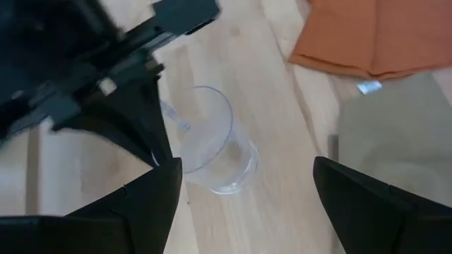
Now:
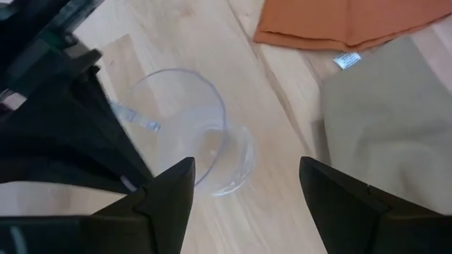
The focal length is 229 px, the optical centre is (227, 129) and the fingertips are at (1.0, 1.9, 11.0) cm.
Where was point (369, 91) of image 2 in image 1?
[384, 116]
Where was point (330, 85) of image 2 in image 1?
[349, 105]
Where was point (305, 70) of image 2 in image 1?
[329, 90]
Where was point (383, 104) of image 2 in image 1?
[396, 129]
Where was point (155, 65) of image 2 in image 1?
[203, 74]
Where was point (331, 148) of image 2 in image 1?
[341, 159]
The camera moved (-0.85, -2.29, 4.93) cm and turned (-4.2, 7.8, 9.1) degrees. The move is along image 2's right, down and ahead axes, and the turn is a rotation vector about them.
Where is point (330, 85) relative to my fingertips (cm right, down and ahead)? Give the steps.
Match in image 1: (349, 105)
Lens distortion: small
Corrected for the turn = (349, 105) rotated by (4.2, -7.8, -9.1) degrees = (307, 74)
Parallax in x = 307 - 330 = -23 px
Pixels from centre = 307 - 227 = 80 px
Depth = (focal length * move right - pixels from centre * move ahead) / parallax = (229 * (-0.85) - 80 * 4.93) / (-23) = (-194.65 - 394.4) / (-23) = -589.05 / (-23) = 25.6 cm
Right of the camera = (x - centre x) * depth / focal length = (330 - 227) * 25.6 / 229 = 11.5 cm
Down from the camera = (y - centre y) * depth / focal length = (85 - 129) * 25.6 / 229 = -4.9 cm
From the fingertips = (right, down, depth) - fingertips = (11.5, -4.9, 25.6) - (1.0, 1.9, 11.0) = (10.5, -6.8, 14.6) cm
If I closed now, would that point be between the fingertips? no
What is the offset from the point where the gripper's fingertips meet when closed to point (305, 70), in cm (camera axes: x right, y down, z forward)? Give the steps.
Match in image 1: (329, 90)
Lens distortion: small
Corrected for the turn = (329, 90) rotated by (4.2, -7.8, -9.1) degrees = (287, 62)
Parallax in x = 287 - 305 = -18 px
Pixels from centre = 287 - 227 = 60 px
Depth = (focal length * move right - pixels from centre * move ahead) / parallax = (229 * (-0.85) - 60 * 4.93) / (-18) = (-194.65 - 295.8) / (-18) = -490.45 / (-18) = 27.2 cm
Right of the camera = (x - centre x) * depth / focal length = (305 - 227) * 27.2 / 229 = 9.3 cm
Down from the camera = (y - centre y) * depth / focal length = (70 - 129) * 27.2 / 229 = -7.0 cm
From the fingertips = (right, down, depth) - fingertips = (9.3, -7.0, 27.2) - (1.0, 1.9, 11.0) = (8.3, -8.9, 16.2) cm
If I closed now, would that point be between the fingertips? no
